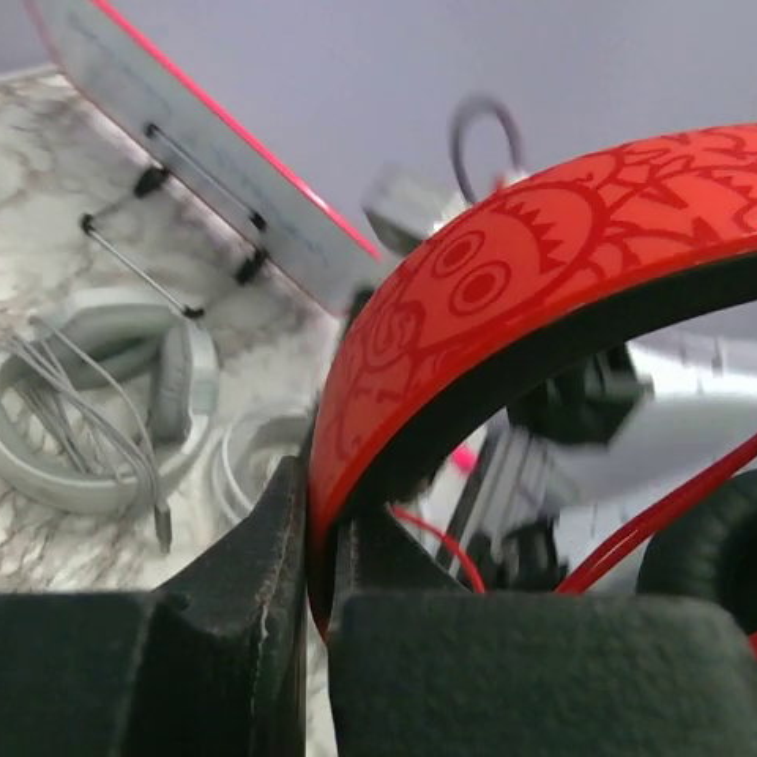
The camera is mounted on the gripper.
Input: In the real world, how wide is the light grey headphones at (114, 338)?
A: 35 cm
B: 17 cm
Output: B: 17 cm
